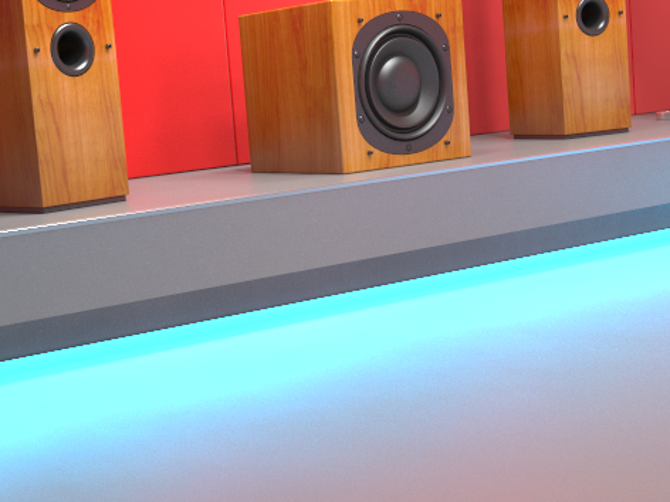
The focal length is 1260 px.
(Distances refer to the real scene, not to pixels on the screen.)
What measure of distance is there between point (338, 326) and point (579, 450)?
34.1 inches

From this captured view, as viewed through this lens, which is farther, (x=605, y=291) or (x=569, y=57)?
(x=569, y=57)

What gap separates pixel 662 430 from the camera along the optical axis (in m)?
1.56

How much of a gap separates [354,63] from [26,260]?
907mm

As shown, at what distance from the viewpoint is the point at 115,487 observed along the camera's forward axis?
146cm

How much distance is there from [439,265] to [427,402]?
1.10m

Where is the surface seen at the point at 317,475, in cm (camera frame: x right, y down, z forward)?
(-2, 26, 146)

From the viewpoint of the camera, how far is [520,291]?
2547 millimetres

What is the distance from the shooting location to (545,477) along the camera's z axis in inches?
55.6

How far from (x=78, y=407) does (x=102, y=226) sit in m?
0.38

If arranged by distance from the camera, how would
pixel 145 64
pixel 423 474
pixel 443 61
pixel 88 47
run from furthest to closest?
1. pixel 145 64
2. pixel 443 61
3. pixel 88 47
4. pixel 423 474

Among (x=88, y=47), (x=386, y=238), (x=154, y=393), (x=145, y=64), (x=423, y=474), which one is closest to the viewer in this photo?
(x=423, y=474)

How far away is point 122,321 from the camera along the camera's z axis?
2.36 metres

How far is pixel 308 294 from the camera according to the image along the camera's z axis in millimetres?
2621

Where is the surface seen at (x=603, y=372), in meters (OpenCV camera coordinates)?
(0.38, 0.17, 1.86)

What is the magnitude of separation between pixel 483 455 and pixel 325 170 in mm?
1257

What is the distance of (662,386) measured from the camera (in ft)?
5.78

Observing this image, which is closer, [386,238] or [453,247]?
[386,238]

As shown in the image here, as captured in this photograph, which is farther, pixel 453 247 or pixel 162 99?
pixel 162 99

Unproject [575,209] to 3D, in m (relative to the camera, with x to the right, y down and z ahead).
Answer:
(0.52, -0.09, 2.79)

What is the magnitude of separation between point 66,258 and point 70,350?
0.26 metres

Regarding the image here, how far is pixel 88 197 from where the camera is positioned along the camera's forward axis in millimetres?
2345

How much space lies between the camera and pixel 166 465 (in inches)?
60.4
